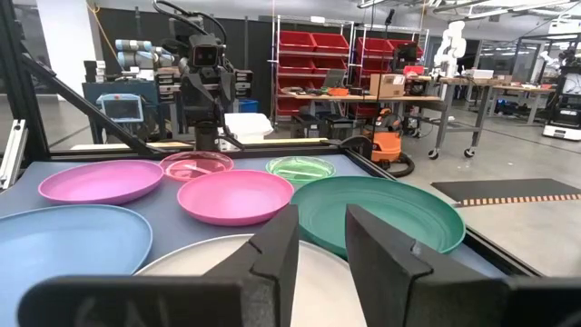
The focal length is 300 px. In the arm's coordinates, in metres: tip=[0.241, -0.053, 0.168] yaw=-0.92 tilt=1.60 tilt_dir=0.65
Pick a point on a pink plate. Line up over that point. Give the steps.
Pink plate: at (234, 198)
Where the gripper would land: below the image
Error right in the image: about -0.103 m
Error up in the image: about 0.371 m
Image right, in the arm's axes = (cos(yaw), sin(yaw)) = (cos(-0.92), sin(-0.92)) = (0.606, -0.796)
Image up, in the arm's axes = (-sin(yaw), cos(yaw)) = (0.796, 0.606)
Move = error right * image right + error up * image up = -0.103 * (0.606, -0.796) + 0.371 * (0.796, 0.606) = (0.233, 0.307) m
New position = tip + move = (0.241, -0.053) + (0.233, 0.307) = (0.474, 0.254) m
Distance to move = sqrt(0.233^2 + 0.307^2) = 0.385 m
Lined up to begin with (within 0.02 m)? 0.385 >= 0.02, so no
